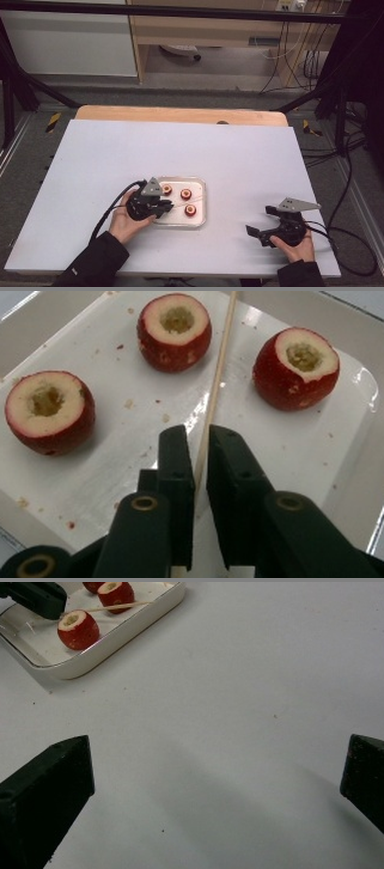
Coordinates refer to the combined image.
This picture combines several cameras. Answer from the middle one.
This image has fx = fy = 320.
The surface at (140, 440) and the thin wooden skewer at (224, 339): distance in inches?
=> approx. 2.5 inches
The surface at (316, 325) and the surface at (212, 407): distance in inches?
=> approx. 2.6 inches
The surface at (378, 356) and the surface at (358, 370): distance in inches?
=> approx. 0.4 inches
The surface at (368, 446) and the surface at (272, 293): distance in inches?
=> approx. 3.2 inches
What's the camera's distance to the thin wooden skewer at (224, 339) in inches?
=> approx. 5.7 inches
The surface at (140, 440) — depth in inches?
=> approx. 4.7 inches
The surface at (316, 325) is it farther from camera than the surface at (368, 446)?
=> yes
